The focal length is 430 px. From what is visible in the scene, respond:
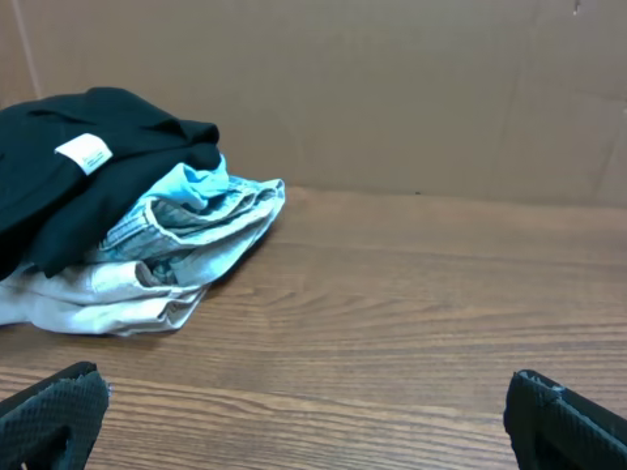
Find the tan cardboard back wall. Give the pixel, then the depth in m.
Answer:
(412,90), 0.555 m

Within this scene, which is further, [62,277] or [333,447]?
[62,277]

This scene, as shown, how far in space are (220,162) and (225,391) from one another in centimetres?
21.0

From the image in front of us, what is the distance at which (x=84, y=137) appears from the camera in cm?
32.2

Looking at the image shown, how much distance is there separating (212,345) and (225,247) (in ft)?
0.306

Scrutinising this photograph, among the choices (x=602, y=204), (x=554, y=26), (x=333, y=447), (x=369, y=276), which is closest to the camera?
(x=333, y=447)

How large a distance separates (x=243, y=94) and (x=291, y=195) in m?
0.153

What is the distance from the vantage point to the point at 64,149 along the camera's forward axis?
30.9 cm

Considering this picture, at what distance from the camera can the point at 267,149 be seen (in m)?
0.615

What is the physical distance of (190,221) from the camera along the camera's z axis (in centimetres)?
36.2

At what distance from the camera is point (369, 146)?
0.597 meters

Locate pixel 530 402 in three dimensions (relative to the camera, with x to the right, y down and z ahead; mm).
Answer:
(44, 34, 86)

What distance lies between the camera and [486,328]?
0.370 meters

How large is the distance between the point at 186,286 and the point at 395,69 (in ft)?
1.243

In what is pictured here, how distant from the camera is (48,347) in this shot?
0.335 m

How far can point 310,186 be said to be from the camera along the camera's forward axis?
635mm

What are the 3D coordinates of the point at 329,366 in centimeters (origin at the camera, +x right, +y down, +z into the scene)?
(1.2, 10.2, 32.8)

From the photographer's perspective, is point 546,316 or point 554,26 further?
point 554,26
